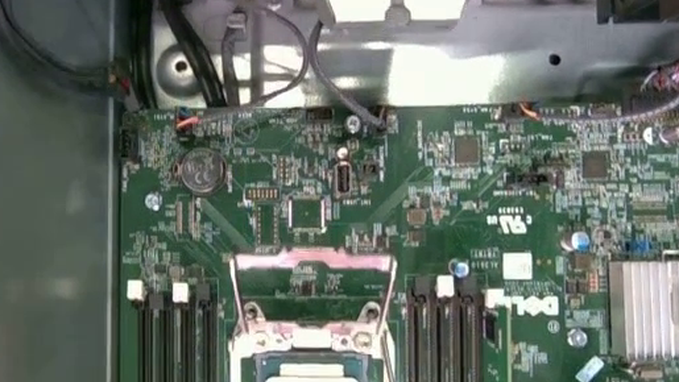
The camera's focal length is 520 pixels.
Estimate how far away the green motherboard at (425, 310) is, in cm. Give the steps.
Real size ≈ 22.7 cm
Edges: (120, 310), (613, 310)
Apparent size = 613 - 120 = 493 px
Depth = focal length * real size / apparent size = 520 * 22.7 / 493 = 23.9 cm
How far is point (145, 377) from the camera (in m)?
0.24
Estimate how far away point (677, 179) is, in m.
0.23
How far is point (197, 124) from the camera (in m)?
0.25
